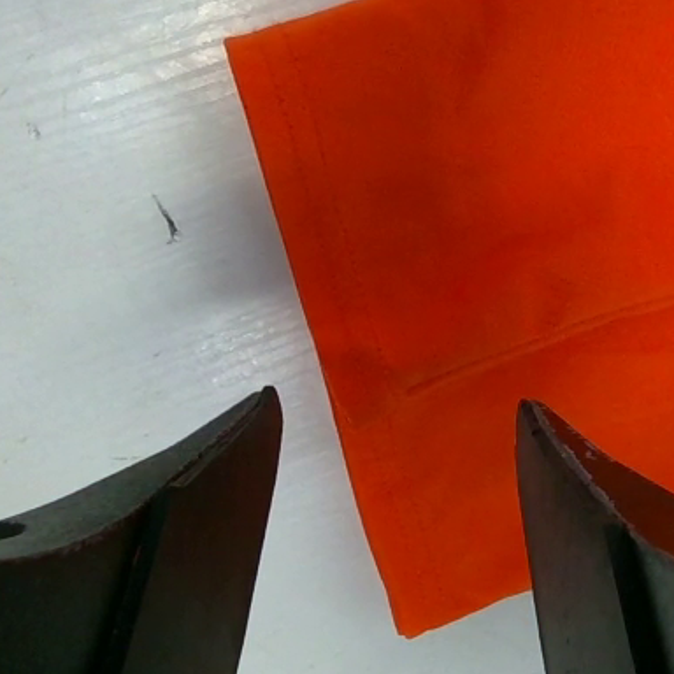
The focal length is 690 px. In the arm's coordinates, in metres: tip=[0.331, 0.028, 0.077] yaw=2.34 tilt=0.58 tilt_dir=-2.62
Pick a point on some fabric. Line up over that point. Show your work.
Fabric: pixel (650, 181)
Where the gripper would land: (371, 321)
Error right in the picture: about 0.085 m
Error up in the picture: about 0.042 m
Picture right, in the arm's axes = (cos(yaw), sin(yaw)) = (cos(2.34), sin(2.34)) = (-0.696, 0.718)
Picture up, in the arm's axes = (-sin(yaw), cos(yaw)) = (-0.718, -0.696)
Move = error right * picture right + error up * picture up = 0.085 * (-0.696, 0.718) + 0.042 * (-0.718, -0.696) = (-0.089, 0.032) m
Target = tip + move = (0.331, 0.028) + (-0.089, 0.032) = (0.242, 0.060) m
Distance to move = sqrt((-0.089)^2 + 0.032^2) = 0.095 m
Lined up to begin with (within 0.02 m)? 0.095 >= 0.02, so no
